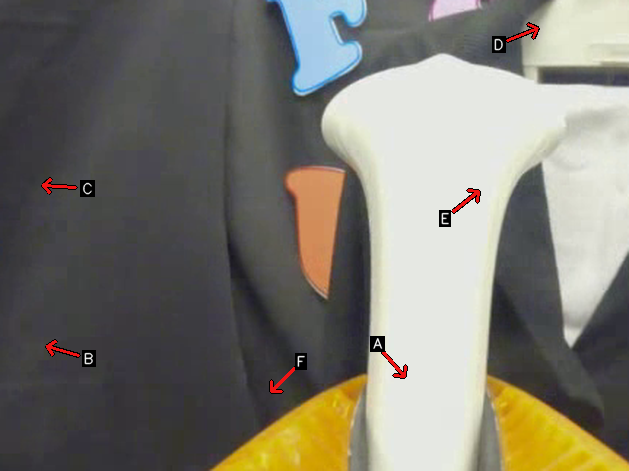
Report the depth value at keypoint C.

67.8 cm

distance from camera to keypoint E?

13.1 cm

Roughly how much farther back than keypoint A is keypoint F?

83.5 cm

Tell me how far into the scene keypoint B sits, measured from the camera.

68.5 cm

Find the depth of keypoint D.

28.2 cm

